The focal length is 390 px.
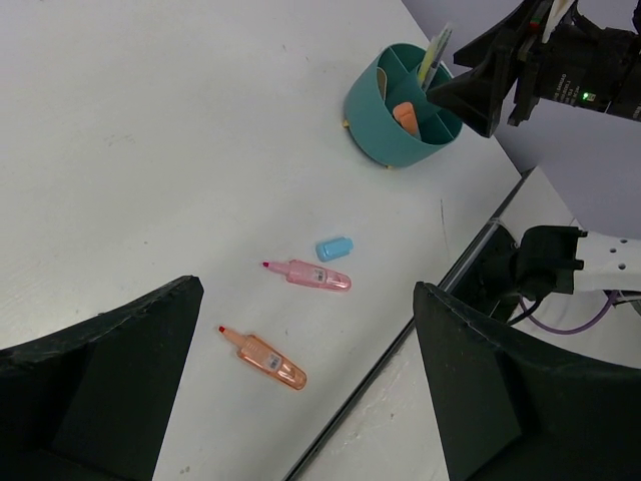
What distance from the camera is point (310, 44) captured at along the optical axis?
56.5 centimetres

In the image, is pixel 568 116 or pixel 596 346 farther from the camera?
pixel 596 346

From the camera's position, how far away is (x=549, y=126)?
0.698m

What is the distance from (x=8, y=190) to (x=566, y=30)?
493 mm

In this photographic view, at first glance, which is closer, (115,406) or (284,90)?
(115,406)

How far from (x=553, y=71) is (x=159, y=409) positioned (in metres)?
0.358

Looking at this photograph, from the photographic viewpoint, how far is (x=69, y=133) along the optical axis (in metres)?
0.389

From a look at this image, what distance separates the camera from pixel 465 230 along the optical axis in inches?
24.71

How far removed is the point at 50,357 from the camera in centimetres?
7.3

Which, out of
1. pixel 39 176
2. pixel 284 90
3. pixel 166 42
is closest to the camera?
pixel 39 176

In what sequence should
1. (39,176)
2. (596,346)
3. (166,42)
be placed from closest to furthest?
(39,176), (166,42), (596,346)

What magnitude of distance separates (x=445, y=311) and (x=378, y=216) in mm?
442

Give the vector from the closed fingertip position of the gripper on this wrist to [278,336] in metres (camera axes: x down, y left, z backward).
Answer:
(0.087, 0.041, -0.292)

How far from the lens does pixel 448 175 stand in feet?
2.094

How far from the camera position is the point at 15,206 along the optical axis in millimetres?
354

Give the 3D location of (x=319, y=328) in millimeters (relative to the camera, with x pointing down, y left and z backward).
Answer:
(100, 1, -468)

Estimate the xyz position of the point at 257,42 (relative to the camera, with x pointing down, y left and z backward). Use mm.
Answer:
(-269, 84, -523)

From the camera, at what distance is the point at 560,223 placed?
74.8 centimetres

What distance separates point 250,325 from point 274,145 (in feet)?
0.734

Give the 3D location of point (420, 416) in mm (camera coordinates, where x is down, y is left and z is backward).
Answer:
(220, -127, -501)

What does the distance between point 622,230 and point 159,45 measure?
827mm

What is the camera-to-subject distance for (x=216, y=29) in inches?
19.59

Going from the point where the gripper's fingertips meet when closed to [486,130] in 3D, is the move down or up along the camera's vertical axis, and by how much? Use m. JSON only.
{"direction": "up", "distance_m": 0.125}

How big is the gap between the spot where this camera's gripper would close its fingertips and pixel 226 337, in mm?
289

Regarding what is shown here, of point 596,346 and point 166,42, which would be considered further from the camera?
point 596,346

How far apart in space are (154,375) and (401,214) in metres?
0.493

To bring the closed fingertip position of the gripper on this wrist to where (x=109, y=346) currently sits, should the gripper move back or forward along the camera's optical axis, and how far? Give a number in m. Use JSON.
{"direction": "back", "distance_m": 0.062}
